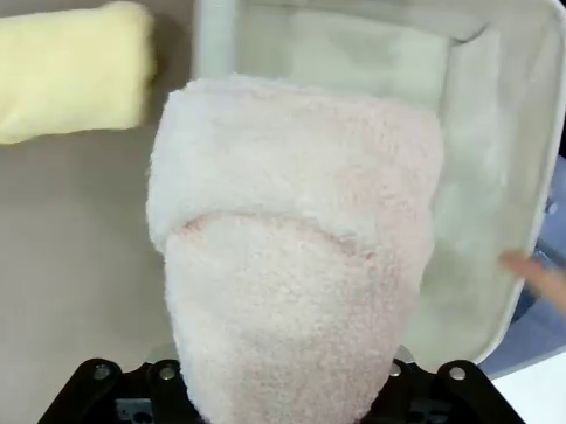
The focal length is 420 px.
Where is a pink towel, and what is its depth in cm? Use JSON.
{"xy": [295, 275], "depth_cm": 8.1}
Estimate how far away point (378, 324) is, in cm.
8.6
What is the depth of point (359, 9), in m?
0.277
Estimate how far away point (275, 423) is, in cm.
8.6
